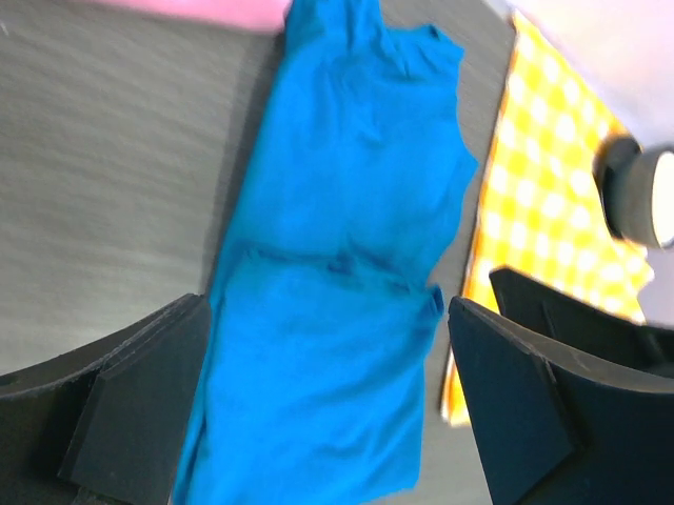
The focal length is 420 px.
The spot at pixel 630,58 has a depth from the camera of 0.481 meters.
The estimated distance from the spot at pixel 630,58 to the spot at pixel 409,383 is 0.462 meters.
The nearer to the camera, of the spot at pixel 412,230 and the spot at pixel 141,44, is the spot at pixel 141,44.
